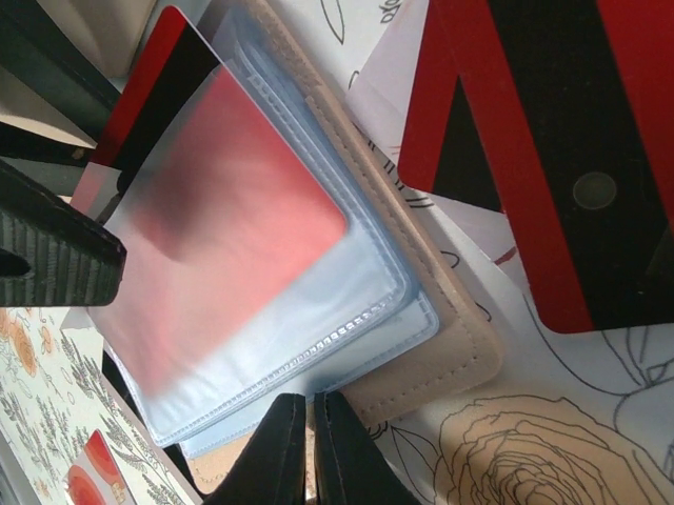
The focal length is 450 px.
What movement along the gripper's own three axes takes its tips to the red VIP card at (586, 134)?

3.4 centimeters right, 6.1 centimeters up, 1.3 centimeters back

Relative move from jaws to the tan card holder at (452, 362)?

2.3 centimeters right, 2.1 centimeters up, 0.8 centimeters back

